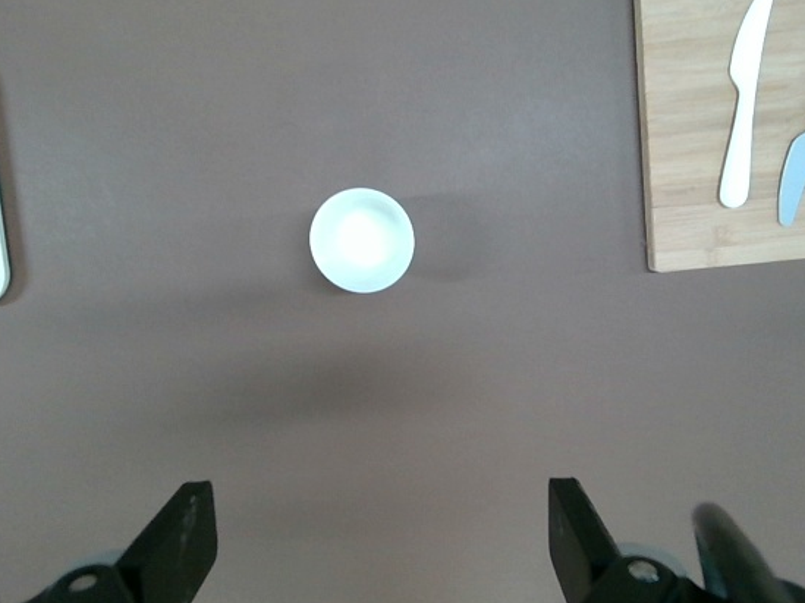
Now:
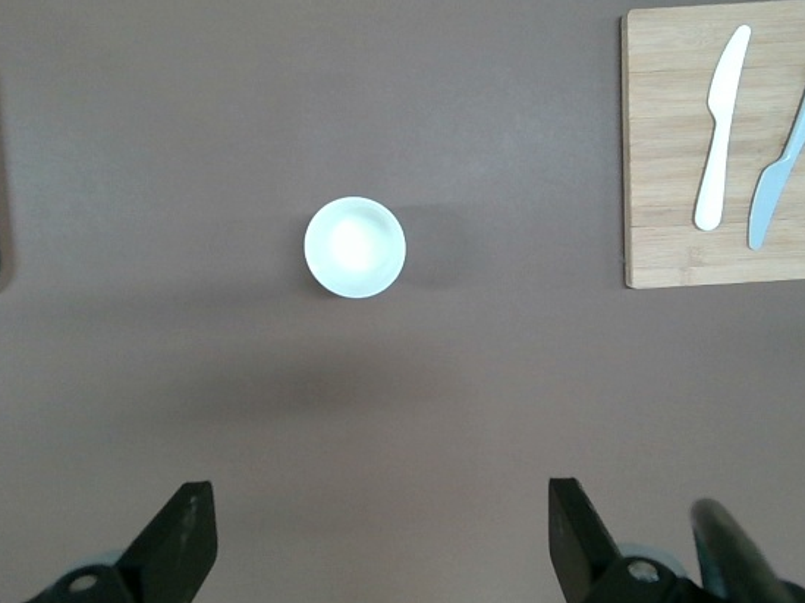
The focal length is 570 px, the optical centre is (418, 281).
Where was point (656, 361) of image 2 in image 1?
[683, 347]
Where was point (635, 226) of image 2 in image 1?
[656, 207]
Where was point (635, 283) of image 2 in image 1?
[658, 267]
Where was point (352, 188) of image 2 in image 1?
[359, 180]
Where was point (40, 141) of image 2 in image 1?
[45, 147]
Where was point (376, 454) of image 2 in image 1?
[395, 452]
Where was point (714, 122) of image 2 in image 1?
[737, 92]
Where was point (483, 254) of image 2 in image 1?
[497, 243]
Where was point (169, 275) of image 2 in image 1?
[178, 276]
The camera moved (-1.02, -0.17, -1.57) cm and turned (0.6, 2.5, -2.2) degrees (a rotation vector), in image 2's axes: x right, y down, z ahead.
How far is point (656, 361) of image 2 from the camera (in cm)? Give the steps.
In image 1: (683, 347)
Lens distortion: small
With the camera's turn undone = (683, 347) rotated by (-0.6, -2.5, 2.2) degrees = (651, 361)
Disparity in x = 651 − 656 = -5 px, too small to triangulate
Depth ≈ 52.5 cm
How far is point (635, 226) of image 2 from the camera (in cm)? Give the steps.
In image 1: (656, 207)
Lens distortion: small
With the camera's turn undone = (656, 207) rotated by (-0.6, -2.5, 2.2) degrees = (630, 223)
Disparity in x = 630 − 635 = -5 px, too small to triangulate
Depth ≈ 49.6 cm
